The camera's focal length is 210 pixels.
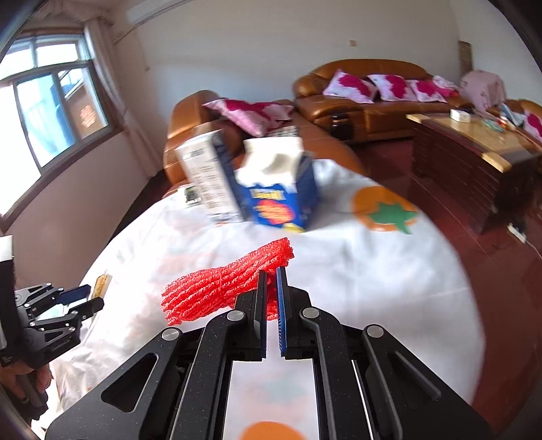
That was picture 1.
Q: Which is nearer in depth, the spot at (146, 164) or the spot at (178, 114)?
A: the spot at (178, 114)
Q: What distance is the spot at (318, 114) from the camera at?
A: 5 feet
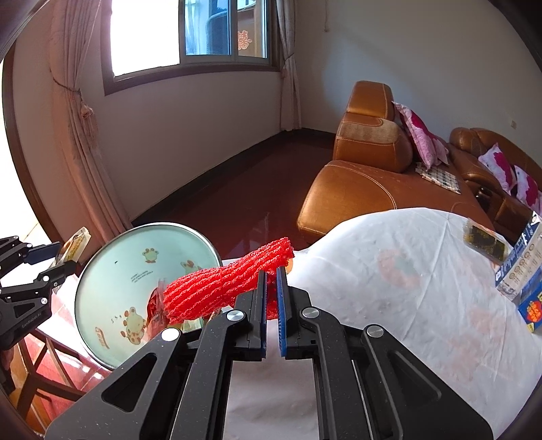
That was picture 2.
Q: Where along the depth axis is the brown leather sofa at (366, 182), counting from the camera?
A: 3 feet
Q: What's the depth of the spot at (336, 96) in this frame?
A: 7 feet
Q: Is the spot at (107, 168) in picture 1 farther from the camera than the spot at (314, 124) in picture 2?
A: no
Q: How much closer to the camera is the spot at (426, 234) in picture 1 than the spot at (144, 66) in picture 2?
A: 2 feet
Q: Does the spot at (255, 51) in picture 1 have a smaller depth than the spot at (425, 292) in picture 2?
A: no
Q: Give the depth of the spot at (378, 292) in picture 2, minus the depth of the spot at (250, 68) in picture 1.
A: -6 feet
